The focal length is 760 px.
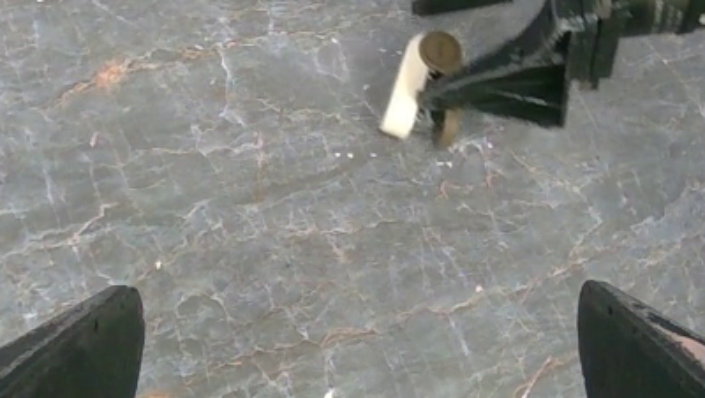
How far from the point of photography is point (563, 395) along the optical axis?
421 millimetres

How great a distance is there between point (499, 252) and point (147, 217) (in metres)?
0.196

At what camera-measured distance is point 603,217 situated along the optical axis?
0.469m

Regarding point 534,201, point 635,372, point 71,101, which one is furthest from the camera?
point 534,201

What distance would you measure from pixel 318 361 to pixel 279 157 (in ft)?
0.364

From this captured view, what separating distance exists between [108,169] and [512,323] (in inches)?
9.13

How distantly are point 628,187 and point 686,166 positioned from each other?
53 millimetres

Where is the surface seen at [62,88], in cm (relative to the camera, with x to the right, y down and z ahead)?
(-14.7, -5.6, 39.0)

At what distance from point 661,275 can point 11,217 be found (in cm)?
37.1

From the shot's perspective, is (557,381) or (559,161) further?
(559,161)

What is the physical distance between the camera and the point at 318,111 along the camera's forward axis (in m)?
0.431

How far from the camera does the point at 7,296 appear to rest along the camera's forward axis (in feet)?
1.151

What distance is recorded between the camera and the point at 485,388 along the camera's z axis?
408mm

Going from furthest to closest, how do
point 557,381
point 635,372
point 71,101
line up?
point 557,381, point 71,101, point 635,372

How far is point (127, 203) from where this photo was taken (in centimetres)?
38.2

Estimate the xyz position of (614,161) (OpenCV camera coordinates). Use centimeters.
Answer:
(16.8, -2.4, 48.5)

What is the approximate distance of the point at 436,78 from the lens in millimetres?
434

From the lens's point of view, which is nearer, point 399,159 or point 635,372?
point 635,372

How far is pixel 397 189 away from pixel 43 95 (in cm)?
19.2

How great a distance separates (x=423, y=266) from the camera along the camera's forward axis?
16.54 inches

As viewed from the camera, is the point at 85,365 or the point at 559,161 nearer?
the point at 85,365

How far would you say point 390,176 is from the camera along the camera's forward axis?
431 mm

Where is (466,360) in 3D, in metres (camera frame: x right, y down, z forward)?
(0.062, 0.087, 0.410)
